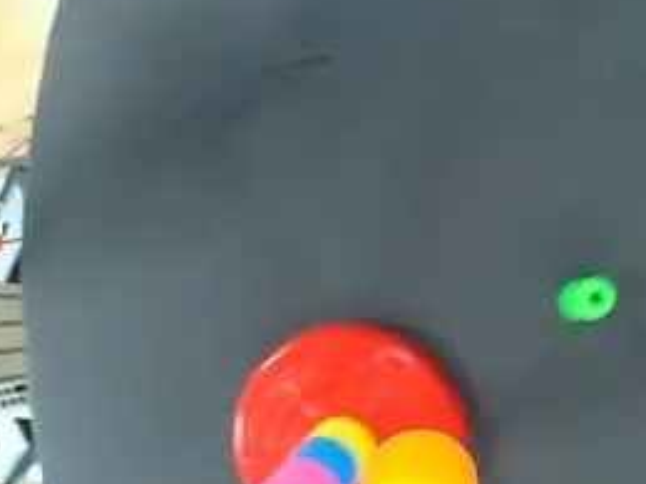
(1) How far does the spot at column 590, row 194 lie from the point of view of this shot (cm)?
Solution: 35 cm
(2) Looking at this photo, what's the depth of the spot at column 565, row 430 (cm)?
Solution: 33 cm
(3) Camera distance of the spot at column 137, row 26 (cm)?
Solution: 48 cm
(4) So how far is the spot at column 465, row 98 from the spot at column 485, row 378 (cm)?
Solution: 21 cm
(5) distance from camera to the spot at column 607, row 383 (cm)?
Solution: 32 cm
